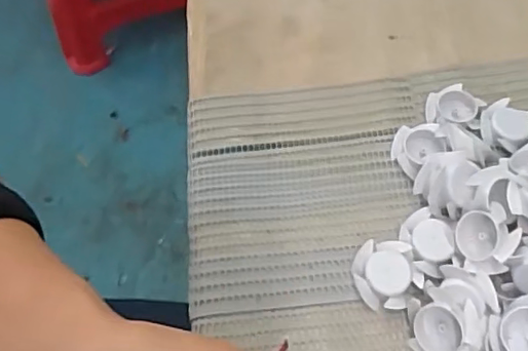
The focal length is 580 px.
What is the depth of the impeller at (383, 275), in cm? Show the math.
Edges: (352, 278), (423, 278)
Real span ≈ 4.2 cm
Span in pixels = 423 - 352 = 71 px
Distance from the camera = focal length * real span / span in pixels = 580 * 4.2 / 71 = 34.3 cm
